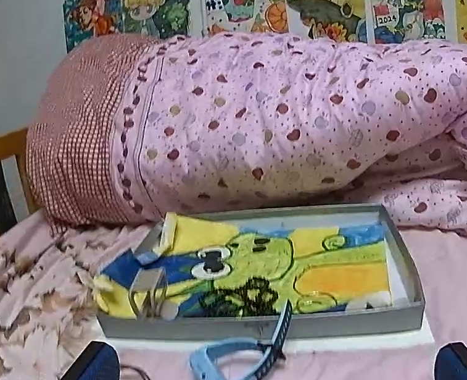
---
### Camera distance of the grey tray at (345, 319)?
32.4 cm

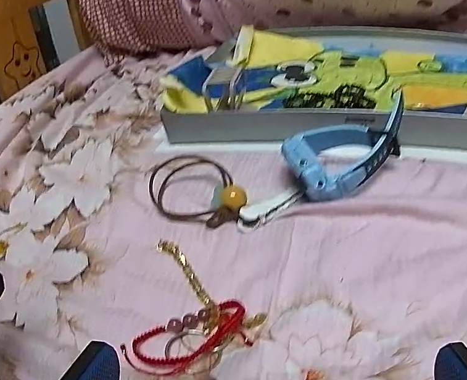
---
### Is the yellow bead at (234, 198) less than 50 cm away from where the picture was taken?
yes

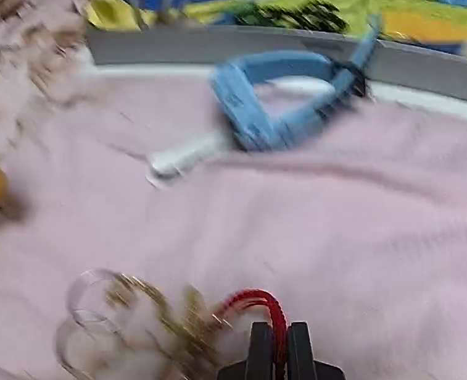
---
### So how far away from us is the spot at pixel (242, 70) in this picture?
19.7 cm

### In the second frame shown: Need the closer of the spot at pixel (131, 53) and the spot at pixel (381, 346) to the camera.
the spot at pixel (381, 346)

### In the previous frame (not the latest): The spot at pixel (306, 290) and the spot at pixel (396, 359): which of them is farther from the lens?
the spot at pixel (306, 290)

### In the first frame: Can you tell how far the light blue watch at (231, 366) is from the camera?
32.6 cm

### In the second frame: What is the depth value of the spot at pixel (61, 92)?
51.5 cm

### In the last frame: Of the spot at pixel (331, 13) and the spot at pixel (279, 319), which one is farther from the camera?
the spot at pixel (331, 13)

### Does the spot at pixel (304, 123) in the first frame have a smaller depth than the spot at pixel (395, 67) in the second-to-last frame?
no

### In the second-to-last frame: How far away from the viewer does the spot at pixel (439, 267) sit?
18.5 cm

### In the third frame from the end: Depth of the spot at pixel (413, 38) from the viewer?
110.5 cm

